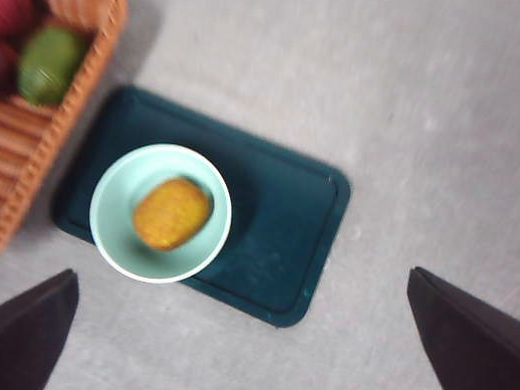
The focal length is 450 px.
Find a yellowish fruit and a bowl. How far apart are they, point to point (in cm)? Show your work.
Yellowish fruit: at (172, 213), depth ≈ 39.9 cm
Bowl: at (114, 237), depth ≈ 39.8 cm
Difference across the image ≈ 5.6 cm
Depth difference = 39.9 - 39.8 = 0.1 cm
Distance = sqrt(difference across the image^2 + depth difference^2) = sqrt(5.6^2 + 0.1^2) = 5.6 cm
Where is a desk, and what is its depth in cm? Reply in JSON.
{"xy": [414, 68], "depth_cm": 48.3}
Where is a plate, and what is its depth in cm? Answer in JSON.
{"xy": [290, 226], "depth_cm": 43.9}
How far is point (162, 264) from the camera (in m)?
0.40
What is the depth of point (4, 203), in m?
0.44
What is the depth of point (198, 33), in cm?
49.4
